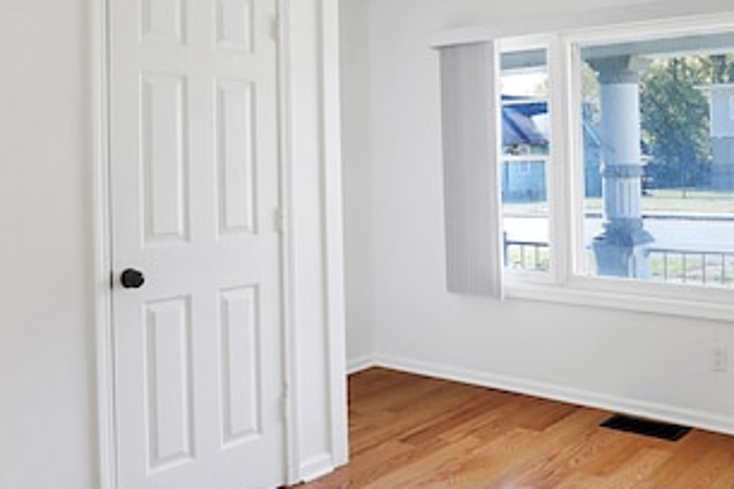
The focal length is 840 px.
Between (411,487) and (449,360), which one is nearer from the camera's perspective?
(411,487)

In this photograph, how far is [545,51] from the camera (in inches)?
174

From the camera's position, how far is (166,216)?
10.1 feet

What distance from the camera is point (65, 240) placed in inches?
111

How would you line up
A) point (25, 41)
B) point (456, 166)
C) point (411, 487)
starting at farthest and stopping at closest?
point (456, 166), point (411, 487), point (25, 41)

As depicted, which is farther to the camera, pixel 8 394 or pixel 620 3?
pixel 620 3

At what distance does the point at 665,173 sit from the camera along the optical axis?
4.02 metres

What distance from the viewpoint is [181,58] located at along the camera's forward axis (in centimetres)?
307

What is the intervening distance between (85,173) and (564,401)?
9.01 feet

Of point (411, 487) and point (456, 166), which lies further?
point (456, 166)

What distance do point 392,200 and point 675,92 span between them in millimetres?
1914

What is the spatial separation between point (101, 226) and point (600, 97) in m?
2.58

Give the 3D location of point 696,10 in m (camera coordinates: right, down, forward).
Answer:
(1.53, -1.08, 3.69)

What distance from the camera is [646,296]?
13.5 ft

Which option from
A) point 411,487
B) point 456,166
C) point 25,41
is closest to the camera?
point 25,41

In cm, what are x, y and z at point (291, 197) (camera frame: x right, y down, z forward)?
(-29, -19, 344)

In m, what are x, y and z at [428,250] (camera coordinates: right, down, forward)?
(0.38, 0.03, 5.06)

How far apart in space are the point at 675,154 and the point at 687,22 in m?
0.64

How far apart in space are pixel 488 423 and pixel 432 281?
1095 millimetres

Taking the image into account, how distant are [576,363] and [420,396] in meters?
0.88

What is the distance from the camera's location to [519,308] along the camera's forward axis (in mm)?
4644

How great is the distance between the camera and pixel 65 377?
2864 mm

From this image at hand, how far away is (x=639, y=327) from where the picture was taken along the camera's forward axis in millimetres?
4135
